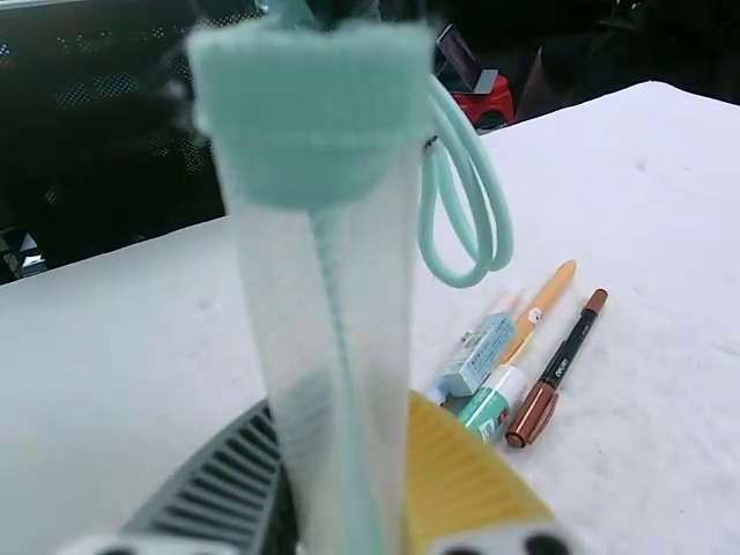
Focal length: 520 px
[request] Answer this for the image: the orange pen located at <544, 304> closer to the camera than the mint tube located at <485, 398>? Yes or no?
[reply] no
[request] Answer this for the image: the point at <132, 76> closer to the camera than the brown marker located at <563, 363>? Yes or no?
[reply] no
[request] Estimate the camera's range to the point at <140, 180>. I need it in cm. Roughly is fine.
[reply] 54
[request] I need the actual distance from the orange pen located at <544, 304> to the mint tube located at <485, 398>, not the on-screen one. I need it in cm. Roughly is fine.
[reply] 9
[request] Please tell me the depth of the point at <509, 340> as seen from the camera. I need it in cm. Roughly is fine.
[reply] 30
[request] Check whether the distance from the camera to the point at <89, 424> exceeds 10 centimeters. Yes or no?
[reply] yes
